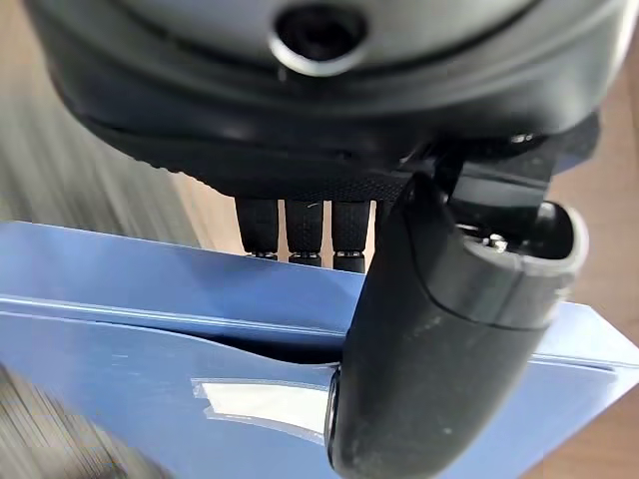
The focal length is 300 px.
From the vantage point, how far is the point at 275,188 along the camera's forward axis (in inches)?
3.46

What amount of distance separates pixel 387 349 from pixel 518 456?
0.481ft

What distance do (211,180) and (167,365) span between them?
83 millimetres

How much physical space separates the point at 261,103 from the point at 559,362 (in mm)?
130

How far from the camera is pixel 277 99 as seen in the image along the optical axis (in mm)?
49

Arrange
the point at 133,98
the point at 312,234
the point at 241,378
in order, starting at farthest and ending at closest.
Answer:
the point at 312,234 → the point at 241,378 → the point at 133,98

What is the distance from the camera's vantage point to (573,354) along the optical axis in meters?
0.11

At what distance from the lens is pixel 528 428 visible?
0.14m

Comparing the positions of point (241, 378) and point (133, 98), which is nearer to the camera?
point (133, 98)

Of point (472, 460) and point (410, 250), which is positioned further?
point (472, 460)

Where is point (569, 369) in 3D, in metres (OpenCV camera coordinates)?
(0.088, 0.044, 0.111)

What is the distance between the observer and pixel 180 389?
133 millimetres

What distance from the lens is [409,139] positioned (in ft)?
0.18

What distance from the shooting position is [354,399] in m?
0.07

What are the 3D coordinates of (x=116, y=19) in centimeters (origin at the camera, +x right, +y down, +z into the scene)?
(-3.0, -3.3, 4.2)

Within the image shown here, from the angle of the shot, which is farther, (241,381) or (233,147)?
(241,381)

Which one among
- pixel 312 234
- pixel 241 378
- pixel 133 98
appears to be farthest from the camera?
pixel 312 234

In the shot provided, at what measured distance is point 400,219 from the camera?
62 mm

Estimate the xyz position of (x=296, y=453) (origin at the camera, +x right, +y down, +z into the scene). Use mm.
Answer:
(-20, 112, 168)

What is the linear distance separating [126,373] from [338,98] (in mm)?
144

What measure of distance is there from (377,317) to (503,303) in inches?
1.00

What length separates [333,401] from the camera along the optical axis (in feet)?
0.31

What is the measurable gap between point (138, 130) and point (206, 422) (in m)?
0.14
